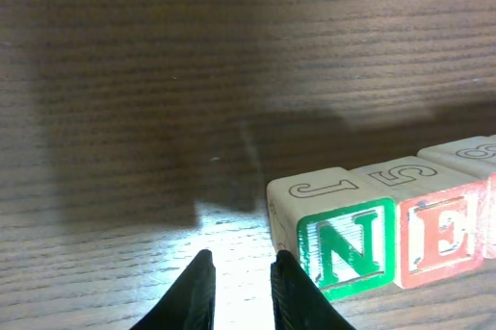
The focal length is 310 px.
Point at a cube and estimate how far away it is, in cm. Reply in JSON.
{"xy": [331, 214], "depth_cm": 8.4}
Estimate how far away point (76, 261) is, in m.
0.104
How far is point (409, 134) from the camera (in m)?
0.117
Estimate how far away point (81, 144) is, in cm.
9.5
